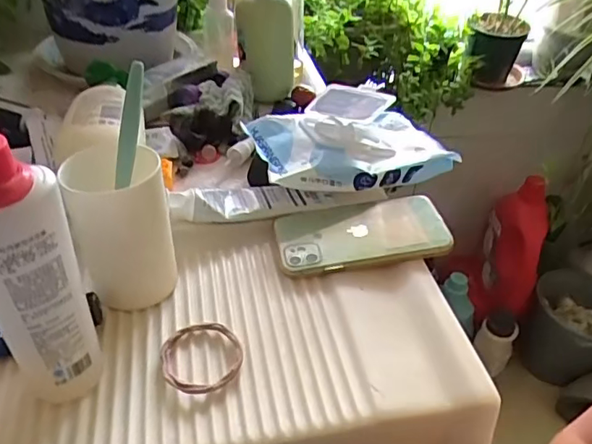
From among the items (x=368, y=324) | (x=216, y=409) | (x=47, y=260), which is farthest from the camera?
(x=368, y=324)

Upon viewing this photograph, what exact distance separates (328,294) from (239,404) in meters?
0.118

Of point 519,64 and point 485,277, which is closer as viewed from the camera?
point 519,64

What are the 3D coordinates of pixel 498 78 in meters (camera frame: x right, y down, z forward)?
(0.500, -0.355, 1.337)

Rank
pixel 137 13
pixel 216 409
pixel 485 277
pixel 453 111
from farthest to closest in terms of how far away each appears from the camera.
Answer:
pixel 485 277 → pixel 453 111 → pixel 137 13 → pixel 216 409

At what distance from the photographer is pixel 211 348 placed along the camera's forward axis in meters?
0.398

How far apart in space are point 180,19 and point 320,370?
690 mm

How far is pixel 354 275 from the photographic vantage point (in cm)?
45.5

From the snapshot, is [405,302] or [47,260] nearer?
[47,260]

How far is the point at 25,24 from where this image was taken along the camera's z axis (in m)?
0.797

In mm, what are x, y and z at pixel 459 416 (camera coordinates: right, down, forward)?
(111, 131, 365)

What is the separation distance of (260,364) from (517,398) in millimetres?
1331

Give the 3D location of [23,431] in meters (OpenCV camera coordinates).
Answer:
(-0.173, 0.133, 0.344)

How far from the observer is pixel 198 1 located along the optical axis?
2.754 ft

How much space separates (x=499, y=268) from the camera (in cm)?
143.1

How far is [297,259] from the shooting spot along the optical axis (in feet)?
1.507

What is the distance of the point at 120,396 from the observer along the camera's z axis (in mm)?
365

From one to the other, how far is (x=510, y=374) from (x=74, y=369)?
1390mm

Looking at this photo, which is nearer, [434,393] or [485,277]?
[434,393]

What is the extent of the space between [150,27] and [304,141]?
0.991ft

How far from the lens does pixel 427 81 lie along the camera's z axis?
1223 millimetres

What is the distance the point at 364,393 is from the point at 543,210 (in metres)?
1.217

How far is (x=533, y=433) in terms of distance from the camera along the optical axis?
4.879ft
